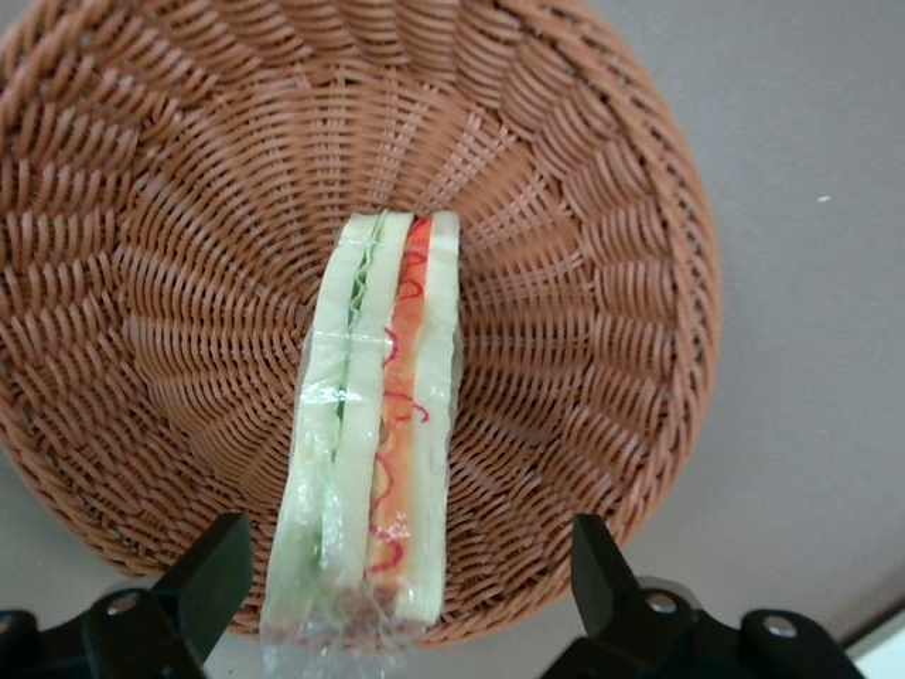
How much jaw opening does the triangular white-bread sandwich at <371, 439> require? I need it in cm. A rough figure will do.
5 centimetres
length the triangular white-bread sandwich at <371, 439> please
I need it in cm. A rough figure will do.
14 centimetres
What's the depth of the triangular white-bread sandwich at <371, 439> in this frame? I need it in cm. A rough figure will do.
16 centimetres
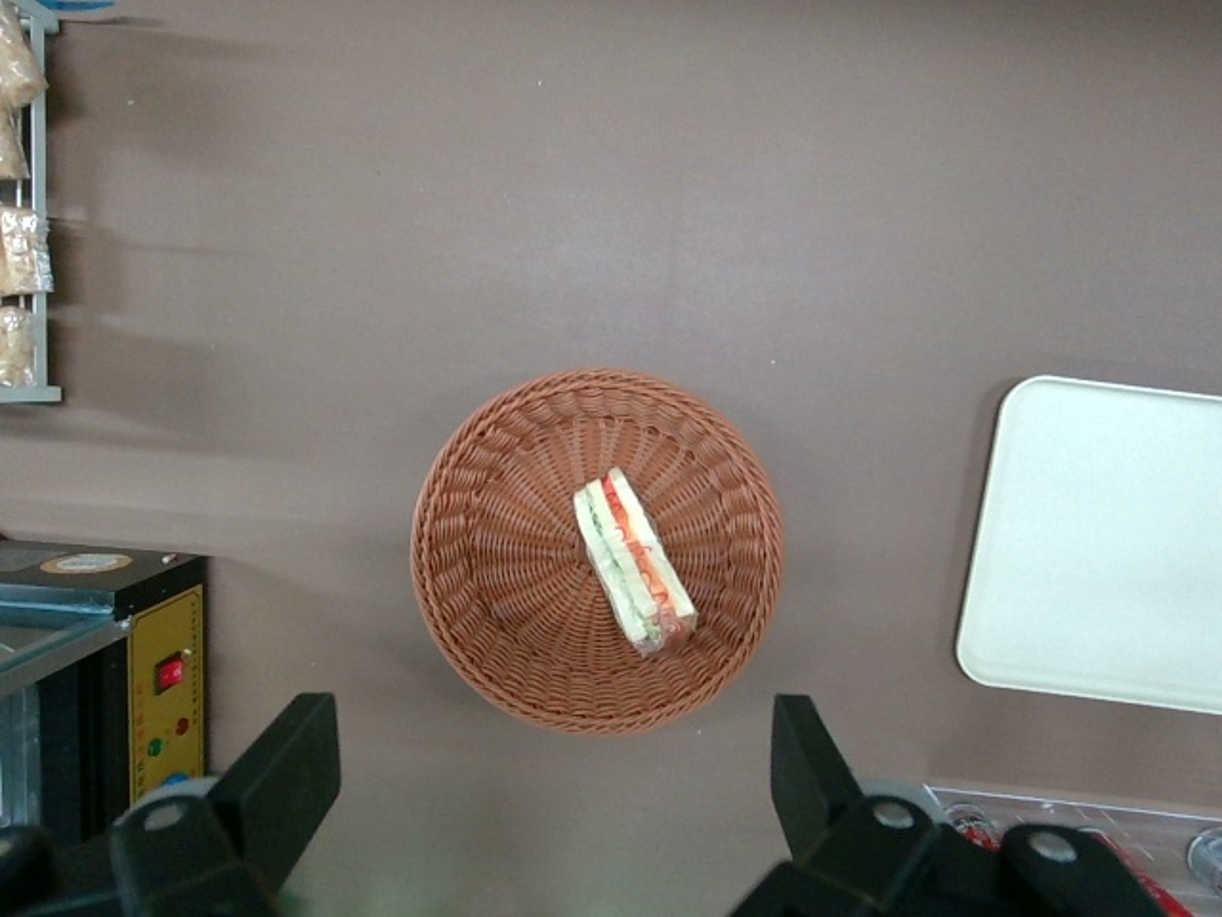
How much jaw opening does the sandwich at <632, 564> require? I need it in cm. A rough figure will do.
5 centimetres
What's the depth of the sandwich at <632, 564> in this frame? I need it in cm. A rough figure will do.
53 centimetres
